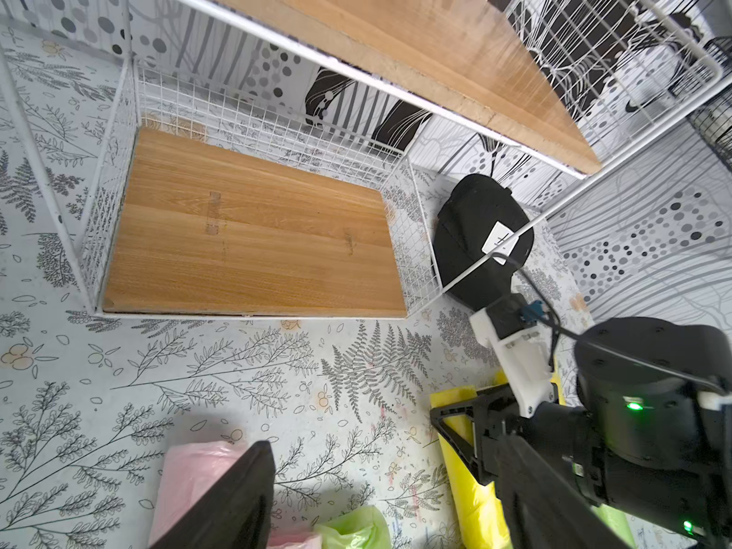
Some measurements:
### Point (714,363) and point (52,179): which is further from the camera? Reply in plain English.
Point (52,179) is further away.

### At what distance from the camera does point (556,35) appear? Reply in plain English.
Roughly 46.1 centimetres from the viewpoint.

### What's the length of the vector from point (714,363) to point (289,99)? Reply in plain English.
Just about 51.3 centimetres.

### Work out how far point (237,483) is from point (184,255). Reply in plain English.
26.1 centimetres or so.

### Guess how far point (243,403) is from the lens. Reply in plain English.
Around 27.2 centimetres.

### Any idea how far point (52,179) is from point (556,35)? Reply in plain English.
64.8 centimetres or so.

### Find the depth of point (289,99). Reply in plain English.
Close to 46.4 centimetres.

### So which is further, point (237,483) or point (184,255)? Reply in plain English.
The farther one is point (184,255).

